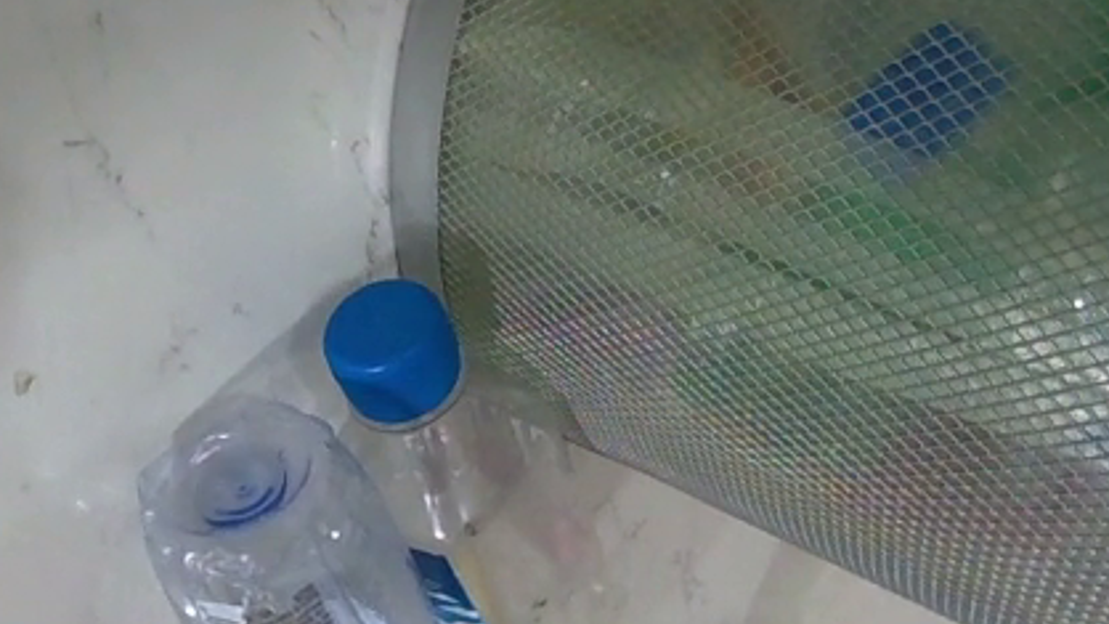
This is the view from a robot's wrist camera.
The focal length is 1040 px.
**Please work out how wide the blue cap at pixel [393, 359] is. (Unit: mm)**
30

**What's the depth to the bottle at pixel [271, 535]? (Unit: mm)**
211

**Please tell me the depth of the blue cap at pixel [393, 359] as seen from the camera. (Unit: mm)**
237

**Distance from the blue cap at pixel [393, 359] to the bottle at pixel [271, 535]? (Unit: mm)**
50

